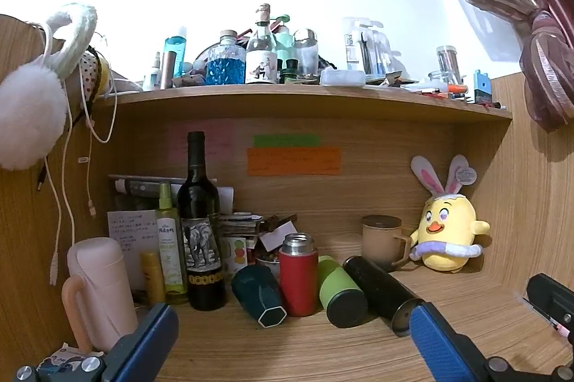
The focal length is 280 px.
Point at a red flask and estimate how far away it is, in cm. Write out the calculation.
Position in the image: (298, 277)
Edges: (279, 274), (317, 274)
Size in the image = 317 - 279 = 38 px
Real size ≈ 5.9 cm
Depth = focal length * real size / size in the image = 280 * 5.9 / 38 = 43.5 cm
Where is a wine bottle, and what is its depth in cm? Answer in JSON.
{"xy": [200, 231], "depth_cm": 41.1}
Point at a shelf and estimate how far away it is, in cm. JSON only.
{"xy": [304, 98], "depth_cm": 39.5}
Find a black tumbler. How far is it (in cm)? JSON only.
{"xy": [380, 290], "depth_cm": 40.2}
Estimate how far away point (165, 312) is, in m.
0.096
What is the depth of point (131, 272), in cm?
44.4
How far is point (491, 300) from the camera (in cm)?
42.4
